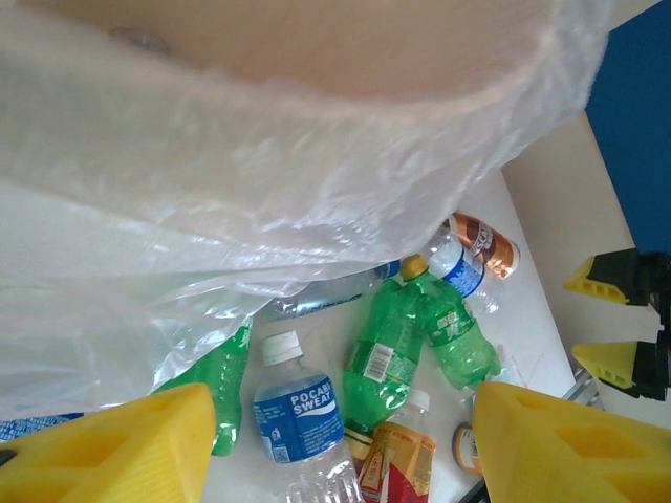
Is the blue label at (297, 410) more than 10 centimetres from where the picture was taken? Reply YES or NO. YES
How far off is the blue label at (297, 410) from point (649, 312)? approx. 59.4 centimetres
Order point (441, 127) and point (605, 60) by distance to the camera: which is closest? point (441, 127)
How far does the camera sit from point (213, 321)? approx. 11.4 centimetres
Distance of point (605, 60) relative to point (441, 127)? approx. 70.5 centimetres
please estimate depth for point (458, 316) approx. 43.2 centimetres
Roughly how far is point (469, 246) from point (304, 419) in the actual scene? approx. 29.3 centimetres
